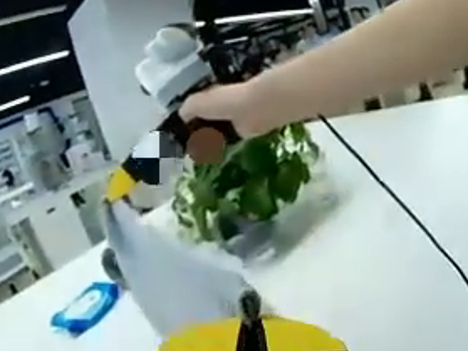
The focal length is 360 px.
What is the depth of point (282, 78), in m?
0.307
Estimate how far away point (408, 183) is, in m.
0.851
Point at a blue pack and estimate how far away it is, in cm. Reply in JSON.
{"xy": [93, 304], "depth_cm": 68.5}
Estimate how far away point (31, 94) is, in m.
5.334
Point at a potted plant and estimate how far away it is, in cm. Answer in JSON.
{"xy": [222, 200], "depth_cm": 79.8}
